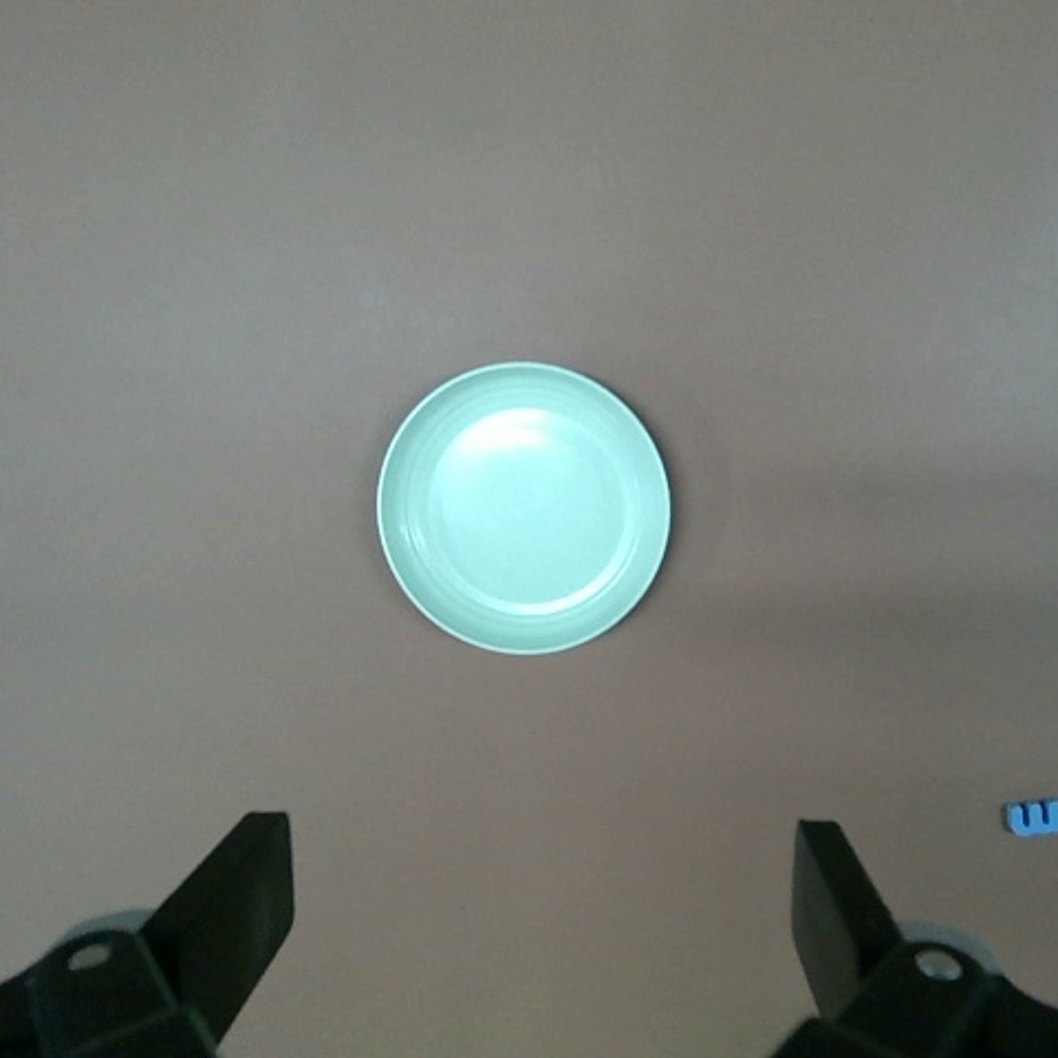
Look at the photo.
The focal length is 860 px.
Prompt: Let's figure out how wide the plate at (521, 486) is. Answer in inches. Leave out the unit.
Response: 7.8

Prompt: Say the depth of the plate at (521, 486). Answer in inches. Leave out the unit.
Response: 23.6

